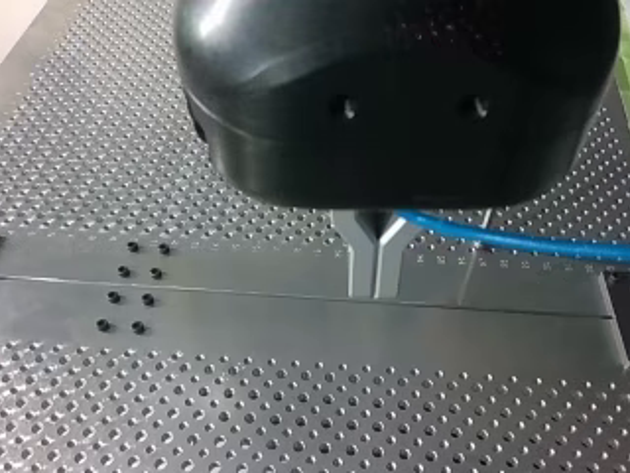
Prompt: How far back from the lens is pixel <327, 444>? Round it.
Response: About 18in.

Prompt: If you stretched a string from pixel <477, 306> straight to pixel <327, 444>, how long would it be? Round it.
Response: About 7in.

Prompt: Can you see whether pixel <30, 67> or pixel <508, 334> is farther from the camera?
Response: Pixel <30, 67>.

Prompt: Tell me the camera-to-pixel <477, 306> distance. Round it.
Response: About 21in.

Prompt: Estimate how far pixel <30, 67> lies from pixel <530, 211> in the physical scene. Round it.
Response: About 25in.

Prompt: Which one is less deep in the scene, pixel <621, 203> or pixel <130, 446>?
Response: Pixel <130, 446>.

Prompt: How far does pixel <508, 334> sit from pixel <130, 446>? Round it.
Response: About 13in.

